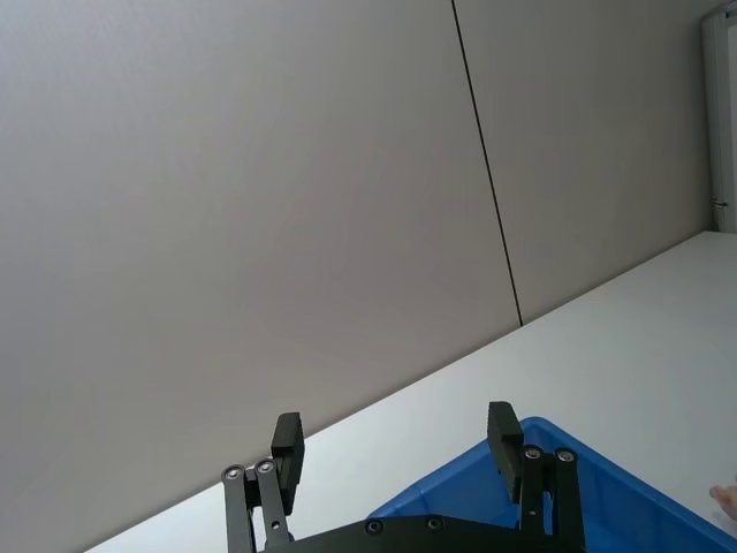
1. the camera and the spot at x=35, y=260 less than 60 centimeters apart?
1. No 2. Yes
2.
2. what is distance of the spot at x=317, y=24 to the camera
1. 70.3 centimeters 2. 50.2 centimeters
2.
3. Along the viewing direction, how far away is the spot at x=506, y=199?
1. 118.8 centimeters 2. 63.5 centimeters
2.
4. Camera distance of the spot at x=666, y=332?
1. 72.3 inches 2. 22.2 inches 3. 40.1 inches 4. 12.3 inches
2.
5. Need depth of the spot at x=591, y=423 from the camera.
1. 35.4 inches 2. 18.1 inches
2.
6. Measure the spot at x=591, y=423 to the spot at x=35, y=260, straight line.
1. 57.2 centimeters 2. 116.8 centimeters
1.
